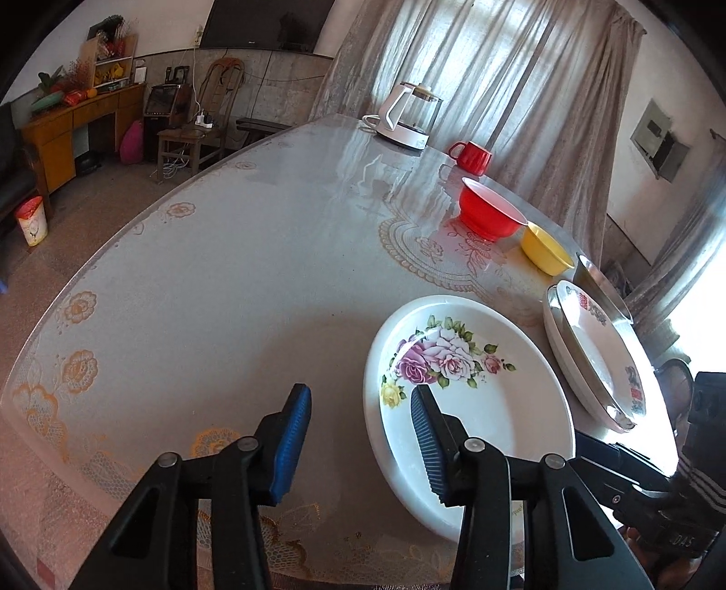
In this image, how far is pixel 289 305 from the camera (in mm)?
168

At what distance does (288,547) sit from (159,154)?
91.08 inches

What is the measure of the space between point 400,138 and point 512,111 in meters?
1.472

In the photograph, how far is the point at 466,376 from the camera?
16.8 centimetres

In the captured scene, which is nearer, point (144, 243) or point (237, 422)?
point (237, 422)

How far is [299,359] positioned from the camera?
5.79 inches

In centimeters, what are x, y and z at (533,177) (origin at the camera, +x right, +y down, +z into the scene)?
(118.4, -95.9, 147.0)

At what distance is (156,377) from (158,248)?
0.337 feet

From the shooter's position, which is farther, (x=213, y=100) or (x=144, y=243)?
(x=213, y=100)

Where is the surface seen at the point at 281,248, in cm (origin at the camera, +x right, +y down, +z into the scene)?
(-5.9, -5.2, 20.0)

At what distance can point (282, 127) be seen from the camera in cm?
155.6

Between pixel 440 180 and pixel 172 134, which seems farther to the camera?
pixel 172 134

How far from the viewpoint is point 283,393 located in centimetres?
13.2

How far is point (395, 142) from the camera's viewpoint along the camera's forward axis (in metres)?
0.588

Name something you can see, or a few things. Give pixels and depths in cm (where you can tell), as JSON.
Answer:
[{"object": "steel bowl", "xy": [601, 284]}, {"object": "rose plate", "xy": [472, 409], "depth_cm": 15.3}, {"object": "stacked plates", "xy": [595, 359]}]

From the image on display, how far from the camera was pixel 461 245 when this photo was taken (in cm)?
31.2

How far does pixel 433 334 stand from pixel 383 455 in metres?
0.095

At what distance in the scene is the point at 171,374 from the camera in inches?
4.48
